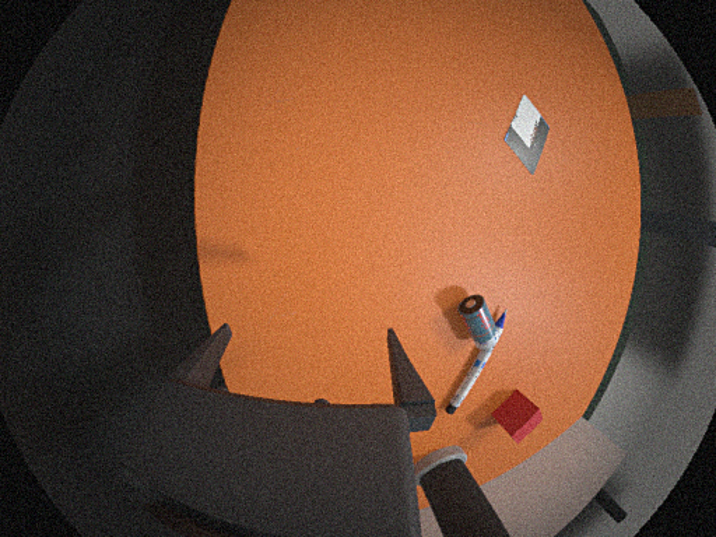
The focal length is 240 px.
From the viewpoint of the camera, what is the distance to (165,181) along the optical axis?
0.41 m

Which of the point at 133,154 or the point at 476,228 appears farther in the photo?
the point at 133,154

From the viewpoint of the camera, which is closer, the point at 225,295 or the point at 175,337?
the point at 225,295

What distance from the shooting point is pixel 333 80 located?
0.469 ft

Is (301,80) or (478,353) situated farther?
(478,353)

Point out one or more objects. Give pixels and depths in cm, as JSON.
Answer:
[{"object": "battery", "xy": [478, 322], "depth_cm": 18.3}, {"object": "marker", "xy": [473, 371], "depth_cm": 21.7}, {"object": "card", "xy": [527, 134], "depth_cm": 18.3}, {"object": "block", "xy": [518, 416], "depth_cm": 22.8}]

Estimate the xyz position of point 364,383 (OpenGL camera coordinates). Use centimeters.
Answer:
(0.6, -10.6, -20.3)

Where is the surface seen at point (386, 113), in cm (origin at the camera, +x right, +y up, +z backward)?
(2.2, 11.9, -15.7)

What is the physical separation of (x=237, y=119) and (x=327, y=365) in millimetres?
210

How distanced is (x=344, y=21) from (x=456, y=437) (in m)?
0.49

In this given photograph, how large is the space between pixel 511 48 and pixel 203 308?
917 millimetres

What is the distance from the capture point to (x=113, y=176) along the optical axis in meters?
0.24

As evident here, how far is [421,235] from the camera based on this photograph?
0.18 metres

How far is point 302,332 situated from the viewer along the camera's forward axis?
18.0cm

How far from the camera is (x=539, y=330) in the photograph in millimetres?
243

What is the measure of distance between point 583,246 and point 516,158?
0.19 metres

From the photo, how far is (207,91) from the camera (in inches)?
4.90

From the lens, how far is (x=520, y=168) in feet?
0.62
